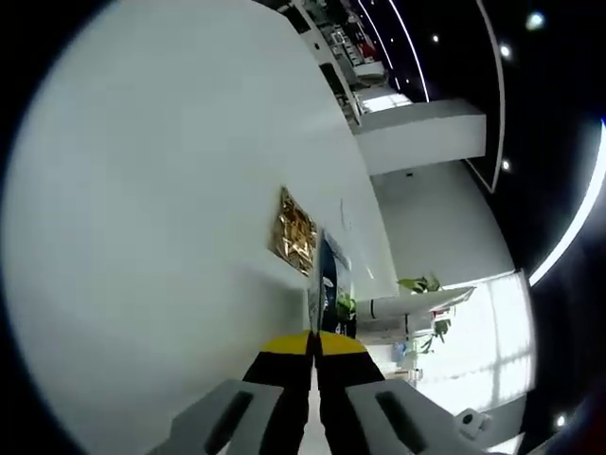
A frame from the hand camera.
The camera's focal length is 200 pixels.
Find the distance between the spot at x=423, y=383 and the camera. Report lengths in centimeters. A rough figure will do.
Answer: 160 centimeters.
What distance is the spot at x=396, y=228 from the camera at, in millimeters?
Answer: 2743 millimeters.
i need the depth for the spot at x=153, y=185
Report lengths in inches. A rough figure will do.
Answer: 3 inches.
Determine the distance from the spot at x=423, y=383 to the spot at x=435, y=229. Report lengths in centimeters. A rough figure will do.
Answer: 205 centimeters.
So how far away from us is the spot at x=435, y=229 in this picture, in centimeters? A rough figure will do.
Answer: 246 centimeters.
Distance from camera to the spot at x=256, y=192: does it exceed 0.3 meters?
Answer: No.
